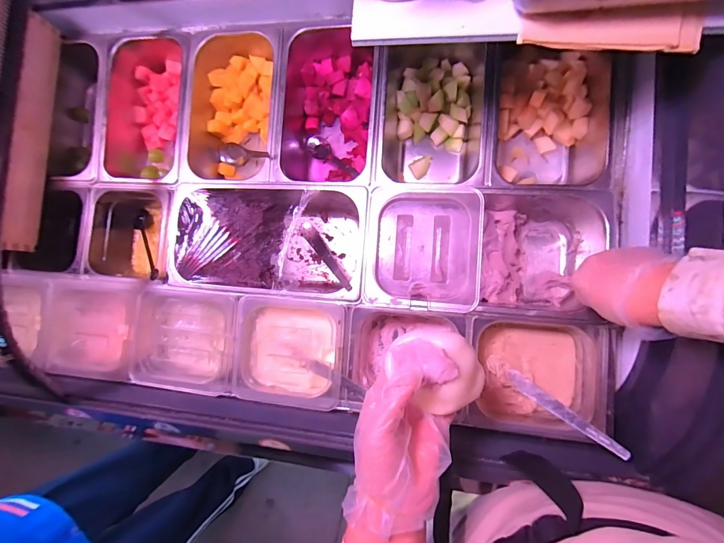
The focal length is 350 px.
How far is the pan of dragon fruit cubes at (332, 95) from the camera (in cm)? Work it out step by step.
Edge pixels: (333, 28), (322, 181)
Real size ≈ 25.5 cm
Apparent size = √((333 − 322)² + (181 − 28)²) = 153 px
Depth = focal length × real size ÷ apparent size = 350 × 25.5 ÷ 153 = 58.3 cm
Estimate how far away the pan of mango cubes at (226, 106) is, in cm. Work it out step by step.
Edge pixels: (235, 34), (226, 179)
Real size ≈ 25.3 cm
Apparent size = √((235 − 226)² + (179 − 34)²) = 145 px
Depth = focal length × real size ÷ apparent size = 350 × 25.3 ÷ 145 = 61.1 cm
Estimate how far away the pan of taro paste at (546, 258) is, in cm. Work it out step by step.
Edge pixels: (482, 240), (611, 240)
Real size ≈ 18.9 cm
Apparent size = 611 − 482 = 129 px
Depth = focal length × real size ÷ apparent size = 350 × 18.9 ÷ 129 = 51.3 cm
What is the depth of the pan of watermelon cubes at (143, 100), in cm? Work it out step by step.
Edge pixels: (148, 38), (138, 178)
Real size ≈ 25.5 cm
Apparent size = √((148 − 138)² + (178 − 38)²) = 140 px
Depth = focal length × real size ÷ apparent size = 350 × 25.5 ÷ 140 = 63.8 cm
